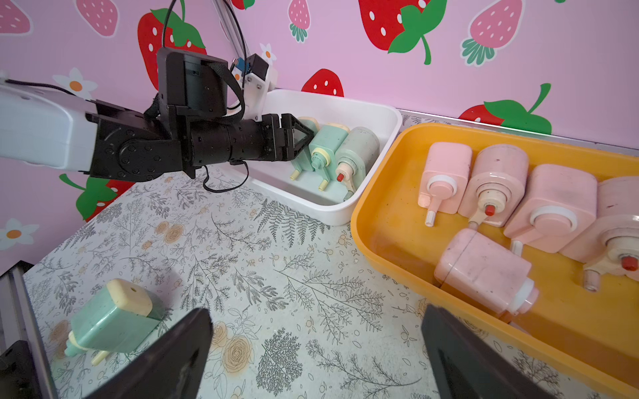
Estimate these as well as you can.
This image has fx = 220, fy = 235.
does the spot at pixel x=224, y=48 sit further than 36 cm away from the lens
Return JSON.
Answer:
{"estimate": true}
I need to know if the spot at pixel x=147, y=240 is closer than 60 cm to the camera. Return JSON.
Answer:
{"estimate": true}
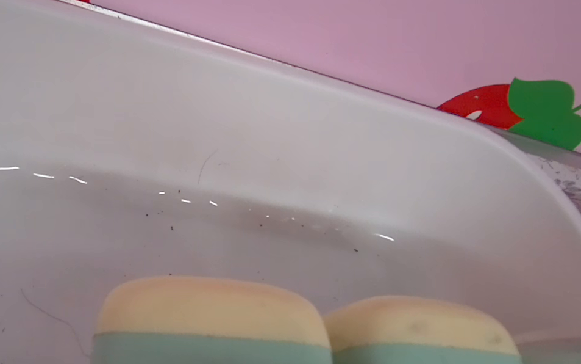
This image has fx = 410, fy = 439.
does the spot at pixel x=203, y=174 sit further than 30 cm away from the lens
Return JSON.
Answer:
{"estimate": false}
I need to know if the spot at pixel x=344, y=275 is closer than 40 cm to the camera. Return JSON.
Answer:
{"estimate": true}
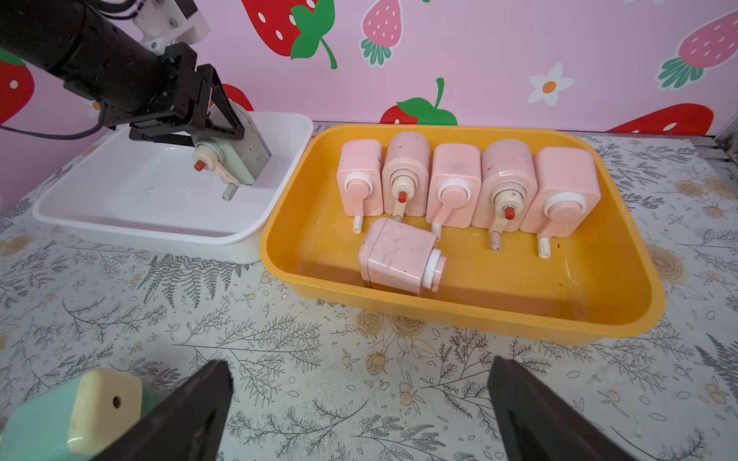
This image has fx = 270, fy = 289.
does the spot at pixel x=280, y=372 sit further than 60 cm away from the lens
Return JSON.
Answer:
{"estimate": false}
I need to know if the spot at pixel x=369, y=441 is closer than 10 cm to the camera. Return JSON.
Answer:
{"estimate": false}
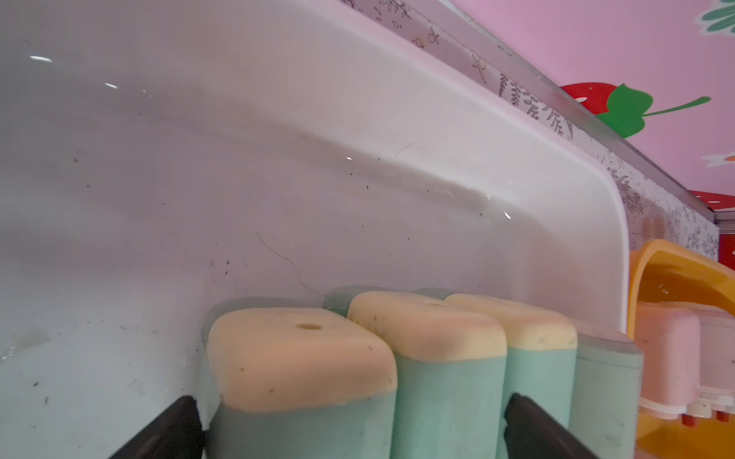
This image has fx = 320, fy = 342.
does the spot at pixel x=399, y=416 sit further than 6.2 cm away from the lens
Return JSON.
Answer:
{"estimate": true}
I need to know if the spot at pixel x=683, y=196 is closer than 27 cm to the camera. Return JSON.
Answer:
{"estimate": false}
